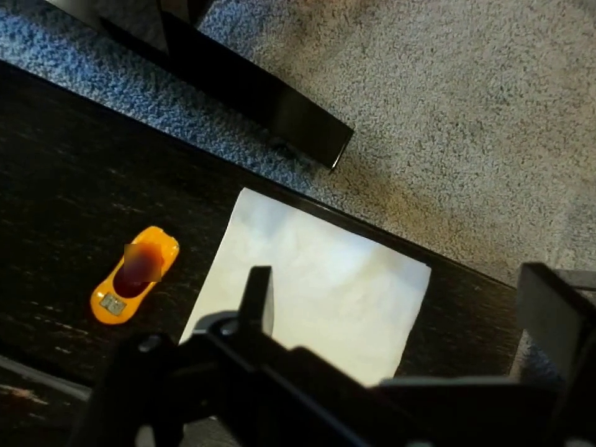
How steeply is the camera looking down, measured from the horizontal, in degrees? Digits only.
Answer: 79
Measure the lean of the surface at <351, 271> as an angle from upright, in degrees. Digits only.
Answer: 89
